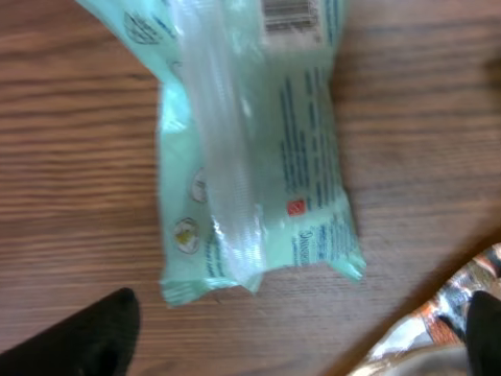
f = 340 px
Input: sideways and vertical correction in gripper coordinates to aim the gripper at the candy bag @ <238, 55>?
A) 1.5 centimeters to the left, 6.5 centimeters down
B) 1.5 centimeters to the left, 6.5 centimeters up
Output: B
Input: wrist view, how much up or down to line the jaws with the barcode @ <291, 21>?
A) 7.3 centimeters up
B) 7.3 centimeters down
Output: A
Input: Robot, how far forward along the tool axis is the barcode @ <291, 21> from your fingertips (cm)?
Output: 2.2 centimeters
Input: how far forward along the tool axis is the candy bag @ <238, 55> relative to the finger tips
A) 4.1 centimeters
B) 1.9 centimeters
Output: B
